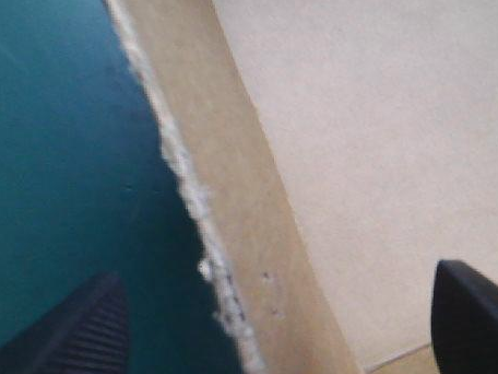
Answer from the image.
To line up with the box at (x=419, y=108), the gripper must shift right.
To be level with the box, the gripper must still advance 4.2 inches.
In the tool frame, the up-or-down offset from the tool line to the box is 0.6 inches up.
